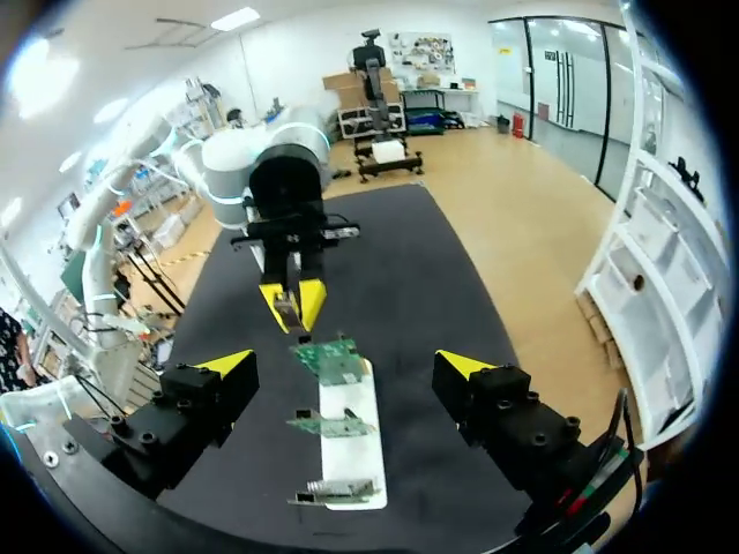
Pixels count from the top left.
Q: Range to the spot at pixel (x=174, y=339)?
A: 44.7 centimetres
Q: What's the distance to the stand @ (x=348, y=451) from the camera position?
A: 25.7 centimetres
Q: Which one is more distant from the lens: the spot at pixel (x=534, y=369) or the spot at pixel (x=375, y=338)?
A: the spot at pixel (x=534, y=369)
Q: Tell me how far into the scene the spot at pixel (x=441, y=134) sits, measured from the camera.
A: 320.1 centimetres
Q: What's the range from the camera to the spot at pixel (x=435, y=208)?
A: 60.4 centimetres
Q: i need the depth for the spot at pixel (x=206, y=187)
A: 38.0 centimetres
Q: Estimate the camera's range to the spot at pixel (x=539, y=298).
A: 111.3 centimetres
